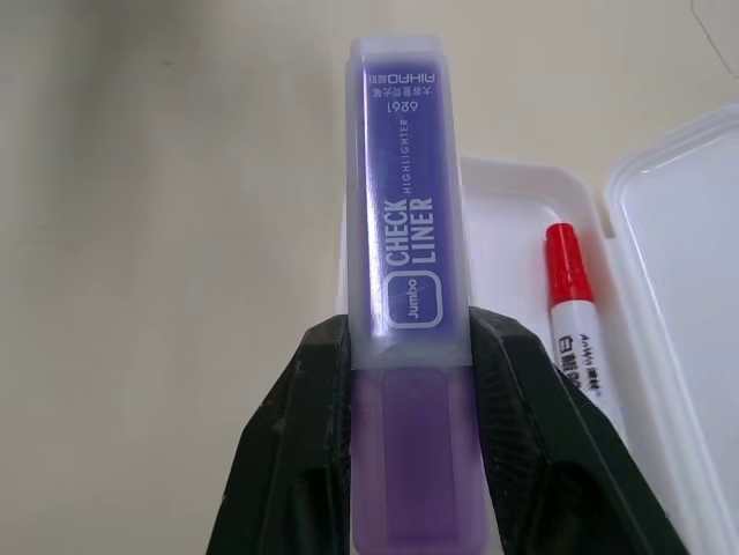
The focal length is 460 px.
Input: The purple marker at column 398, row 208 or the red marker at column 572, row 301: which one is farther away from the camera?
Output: The red marker.
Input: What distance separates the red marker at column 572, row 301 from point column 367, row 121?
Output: Around 104 mm.
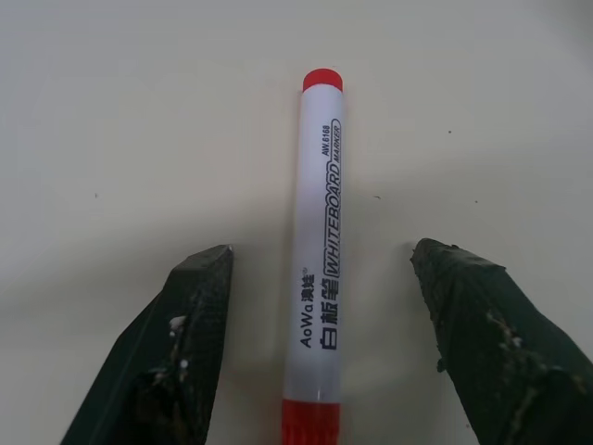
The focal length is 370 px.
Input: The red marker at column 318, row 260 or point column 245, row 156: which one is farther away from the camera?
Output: Point column 245, row 156.
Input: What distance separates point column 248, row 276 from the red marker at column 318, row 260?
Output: Around 23 mm.
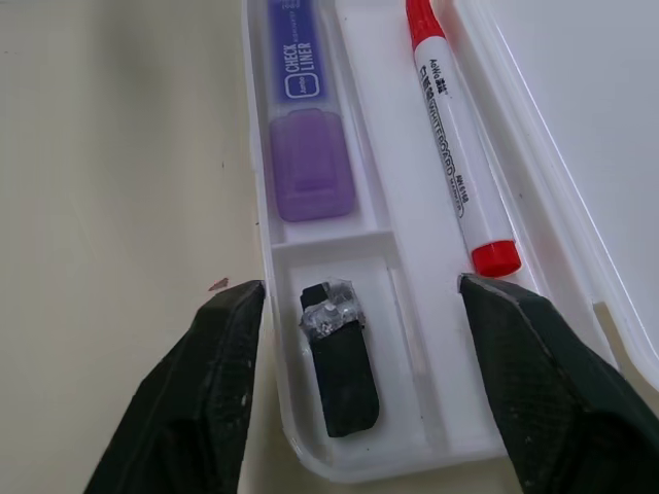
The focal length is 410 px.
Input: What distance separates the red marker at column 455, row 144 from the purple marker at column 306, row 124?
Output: Around 52 mm.
